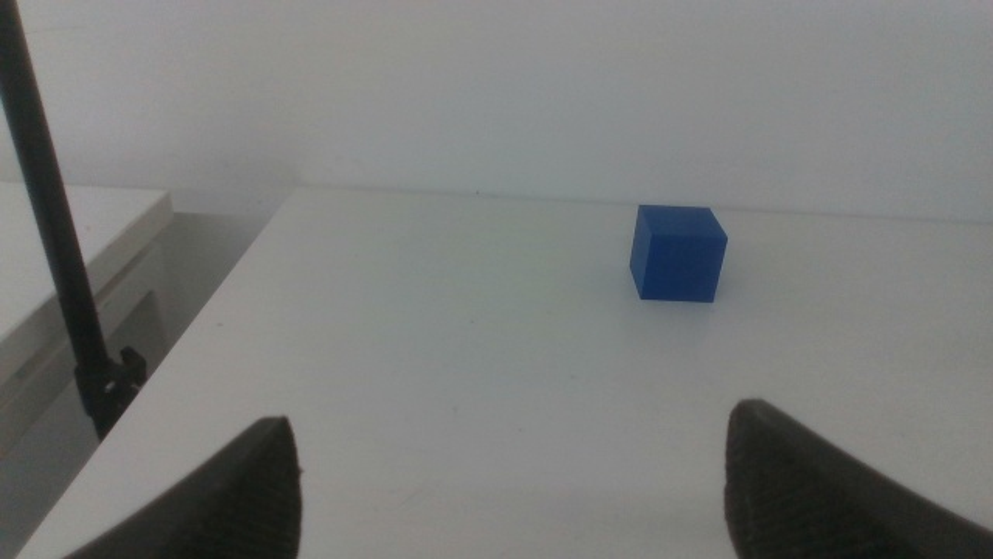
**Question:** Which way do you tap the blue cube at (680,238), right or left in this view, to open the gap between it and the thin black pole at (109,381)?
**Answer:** right

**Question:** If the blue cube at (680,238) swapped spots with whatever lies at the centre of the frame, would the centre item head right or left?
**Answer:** right

